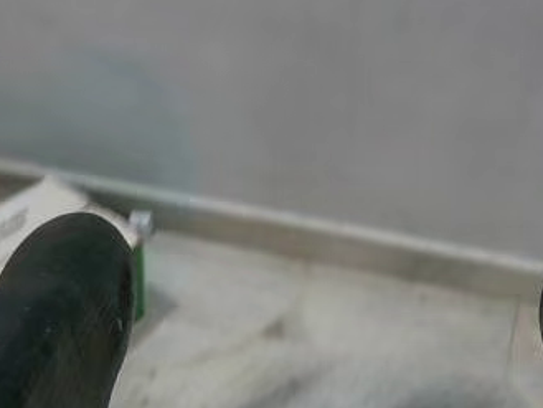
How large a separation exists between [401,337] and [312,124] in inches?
14.46

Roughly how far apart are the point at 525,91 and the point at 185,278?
600 millimetres

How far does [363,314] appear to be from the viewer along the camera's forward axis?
42.82 inches

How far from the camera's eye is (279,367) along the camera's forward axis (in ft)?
3.289

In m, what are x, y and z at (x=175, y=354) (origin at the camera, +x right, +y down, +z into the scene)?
(-0.142, 0.226, 1.008)

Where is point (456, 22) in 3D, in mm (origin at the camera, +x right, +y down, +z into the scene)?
(241, -236, 870)

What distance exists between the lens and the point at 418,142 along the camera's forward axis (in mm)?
982

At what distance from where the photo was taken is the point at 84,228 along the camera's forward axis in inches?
3.85

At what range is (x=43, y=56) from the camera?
3.322ft

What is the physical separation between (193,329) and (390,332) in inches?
12.29

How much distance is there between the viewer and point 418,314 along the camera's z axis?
1.097m

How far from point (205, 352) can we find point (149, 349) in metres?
0.084

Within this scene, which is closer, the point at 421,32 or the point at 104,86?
the point at 421,32

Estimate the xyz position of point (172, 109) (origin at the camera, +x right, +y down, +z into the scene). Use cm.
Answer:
(-14.8, -14.1, 103.0)

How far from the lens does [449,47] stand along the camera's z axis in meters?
0.889

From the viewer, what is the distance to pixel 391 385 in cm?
99.4

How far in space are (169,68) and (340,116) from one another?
0.258 metres

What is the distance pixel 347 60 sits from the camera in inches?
36.41

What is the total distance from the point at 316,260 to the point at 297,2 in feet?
1.483
